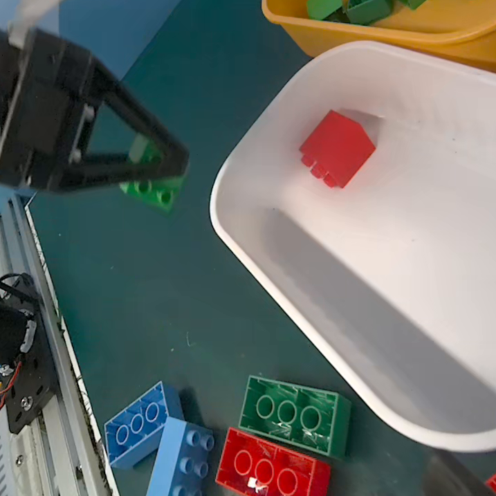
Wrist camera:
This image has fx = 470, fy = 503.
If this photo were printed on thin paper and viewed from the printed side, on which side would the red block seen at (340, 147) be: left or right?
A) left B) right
B
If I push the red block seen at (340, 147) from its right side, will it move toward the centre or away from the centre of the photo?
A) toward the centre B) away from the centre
A
